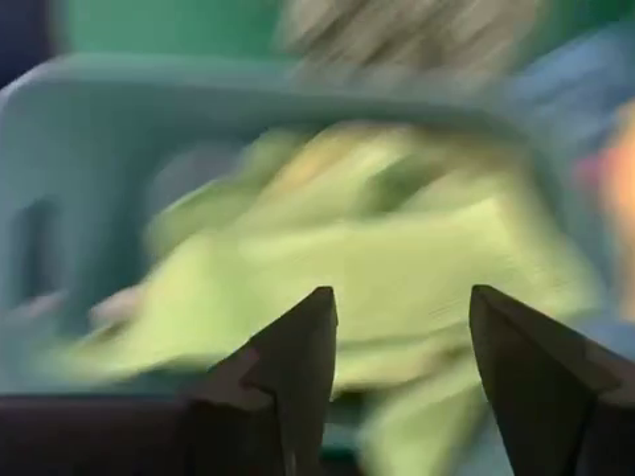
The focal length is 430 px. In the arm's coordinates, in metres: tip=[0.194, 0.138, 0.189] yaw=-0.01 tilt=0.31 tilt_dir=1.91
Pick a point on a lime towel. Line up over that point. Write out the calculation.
Lime towel: at (379, 258)
Going straight down, the gripper lands at: (408, 269)
Offset right in the image: about -0.013 m
Offset up in the image: about 0.005 m
Image right, in the arm's axes = (cos(yaw), sin(yaw)) = (cos(-0.01), sin(-0.01)) = (1.000, -0.010)
Image up, in the arm's axes = (-sin(yaw), cos(yaw)) = (0.010, 1.000)
Move = offset right * image right + offset up * image up = -0.013 * (1.000, -0.010) + 0.005 * (0.010, 1.000) = (-0.013, 0.005) m
New position = tip + move = (0.194, 0.138) + (-0.013, 0.005) = (0.181, 0.143) m
Distance to move = sqrt((-0.013)^2 + 0.005^2) = 0.014 m
Already lined up (within 0.02 m)? 0.014 < 0.02, so yes
